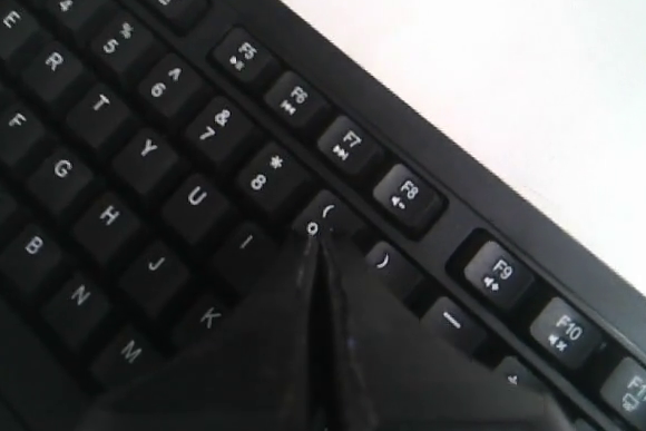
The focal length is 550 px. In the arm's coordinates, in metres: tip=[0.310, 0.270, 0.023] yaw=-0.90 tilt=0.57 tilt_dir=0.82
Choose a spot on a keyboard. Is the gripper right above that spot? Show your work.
Keyboard: at (157, 123)
Spot straight below the gripper: (321, 295)
Offset right in the picture ~ -0.046 m
Offset up in the picture ~ 0.044 m
Picture right, in the arm's axes = (cos(yaw), sin(yaw)) = (cos(-0.90), sin(-0.90)) = (0.622, -0.783)
Picture up, in the arm's axes = (-sin(yaw), cos(yaw)) = (0.783, 0.622)
Move = offset right * picture right + offset up * picture up = -0.046 * (0.622, -0.783) + 0.044 * (0.783, 0.622) = (0.006, 0.063) m
Target = tip + move = (0.310, 0.270) + (0.006, 0.063) = (0.316, 0.333) m
Distance to move = sqrt(0.006**2 + 0.063**2) = 0.063 m
Lined up (within 0.02 m)? 0.063 >= 0.02, so no
